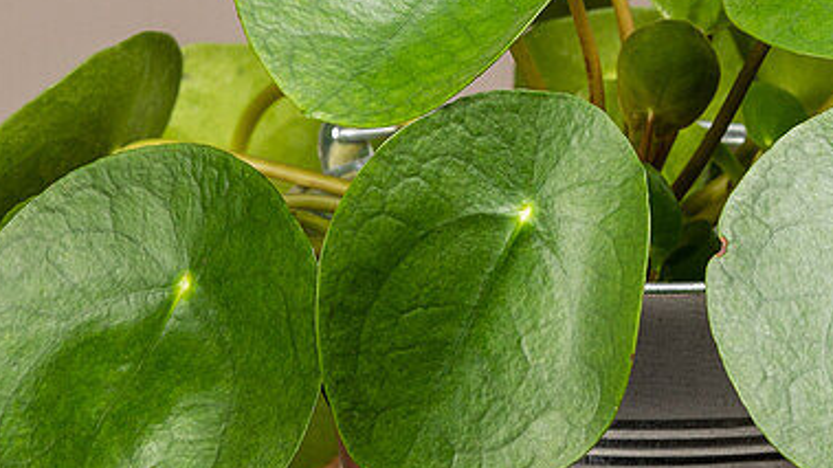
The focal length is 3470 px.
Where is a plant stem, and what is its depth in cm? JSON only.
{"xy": [722, 121], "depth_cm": 69.6}
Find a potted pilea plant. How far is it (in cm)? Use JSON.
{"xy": [623, 310], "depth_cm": 62.9}
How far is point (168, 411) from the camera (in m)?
0.65
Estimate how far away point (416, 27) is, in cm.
63.7
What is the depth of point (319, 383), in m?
0.65
